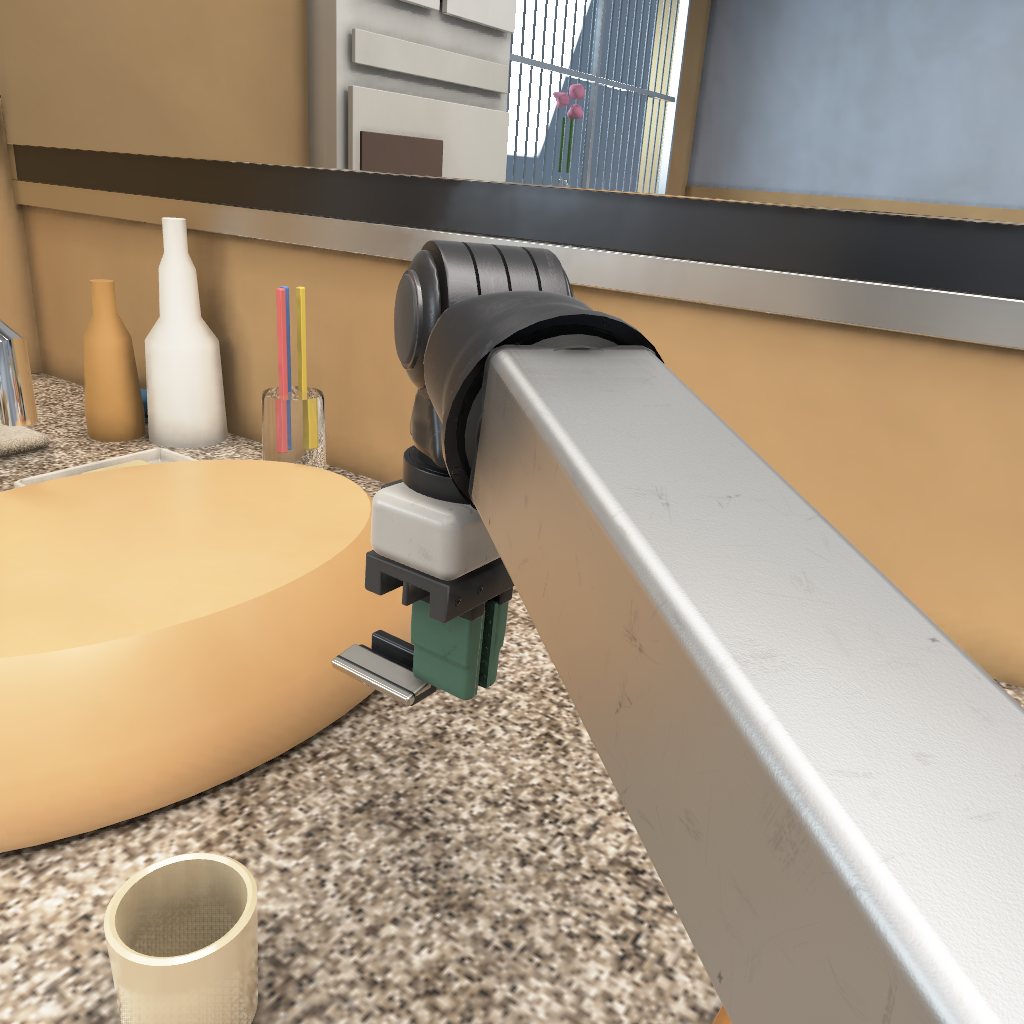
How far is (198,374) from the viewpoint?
3.618 ft

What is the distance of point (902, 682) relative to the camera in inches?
7.16

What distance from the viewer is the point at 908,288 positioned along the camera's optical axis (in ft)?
2.178

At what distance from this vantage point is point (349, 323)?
1016mm

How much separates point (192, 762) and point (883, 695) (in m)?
0.436

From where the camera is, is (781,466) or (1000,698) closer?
(1000,698)

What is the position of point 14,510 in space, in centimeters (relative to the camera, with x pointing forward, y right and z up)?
(65.9, -37.9, 0.1)

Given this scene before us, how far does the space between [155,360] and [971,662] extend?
1.078 meters

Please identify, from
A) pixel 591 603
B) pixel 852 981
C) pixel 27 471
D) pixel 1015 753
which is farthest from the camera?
pixel 27 471

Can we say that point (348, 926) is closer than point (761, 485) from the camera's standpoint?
No

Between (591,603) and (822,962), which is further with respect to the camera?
(591,603)

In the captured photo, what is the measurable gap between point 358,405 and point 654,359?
30.30 inches

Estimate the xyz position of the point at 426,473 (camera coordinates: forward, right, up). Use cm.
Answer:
(40.8, -4.0, 1.8)

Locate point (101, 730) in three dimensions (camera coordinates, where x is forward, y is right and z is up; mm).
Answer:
(481, -228, -121)

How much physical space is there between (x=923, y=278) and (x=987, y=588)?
252 mm

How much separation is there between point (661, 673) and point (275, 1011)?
0.304 meters

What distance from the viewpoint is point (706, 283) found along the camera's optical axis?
75.2 centimetres

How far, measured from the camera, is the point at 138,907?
0.376 metres

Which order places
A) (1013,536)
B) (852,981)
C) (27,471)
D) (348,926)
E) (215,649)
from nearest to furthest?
(852,981) → (348,926) → (215,649) → (1013,536) → (27,471)

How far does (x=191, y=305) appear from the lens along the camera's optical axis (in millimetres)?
1092

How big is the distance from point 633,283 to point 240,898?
1.975 feet

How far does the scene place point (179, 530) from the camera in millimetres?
646

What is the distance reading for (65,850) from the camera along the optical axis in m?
0.471
